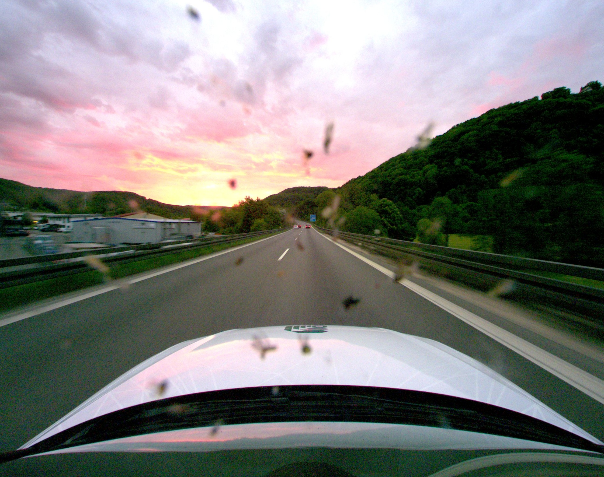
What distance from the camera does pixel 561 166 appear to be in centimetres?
4184

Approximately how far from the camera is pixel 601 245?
42.1 m

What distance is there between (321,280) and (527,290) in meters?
4.48

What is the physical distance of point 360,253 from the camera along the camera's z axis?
1450cm

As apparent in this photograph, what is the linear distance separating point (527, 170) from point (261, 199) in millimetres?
58498

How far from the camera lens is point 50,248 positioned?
37.2 m

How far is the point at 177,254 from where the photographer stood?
40.9ft

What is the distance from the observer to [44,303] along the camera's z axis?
559 centimetres

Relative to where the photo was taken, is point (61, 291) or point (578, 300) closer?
point (578, 300)

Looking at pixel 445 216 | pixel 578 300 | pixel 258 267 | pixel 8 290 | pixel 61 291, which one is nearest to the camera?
pixel 578 300

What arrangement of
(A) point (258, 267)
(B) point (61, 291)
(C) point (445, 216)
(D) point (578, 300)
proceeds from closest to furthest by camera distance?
1. (D) point (578, 300)
2. (B) point (61, 291)
3. (A) point (258, 267)
4. (C) point (445, 216)

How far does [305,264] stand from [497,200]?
162 feet

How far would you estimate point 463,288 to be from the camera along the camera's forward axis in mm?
6564

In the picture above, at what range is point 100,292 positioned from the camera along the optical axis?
641 cm

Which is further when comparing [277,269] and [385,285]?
[277,269]

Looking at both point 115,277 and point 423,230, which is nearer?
point 115,277

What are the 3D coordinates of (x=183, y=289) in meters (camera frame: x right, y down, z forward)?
(-2.98, 1.26, 6.67)

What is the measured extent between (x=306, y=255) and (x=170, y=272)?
6.78m

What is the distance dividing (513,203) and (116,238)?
6927 centimetres

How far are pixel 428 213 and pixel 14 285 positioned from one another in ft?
241

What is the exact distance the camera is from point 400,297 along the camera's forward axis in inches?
223

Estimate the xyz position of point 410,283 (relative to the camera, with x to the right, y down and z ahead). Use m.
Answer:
(2.87, 1.18, 7.00)

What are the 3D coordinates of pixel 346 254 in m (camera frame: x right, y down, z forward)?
(2.40, 0.85, 14.11)
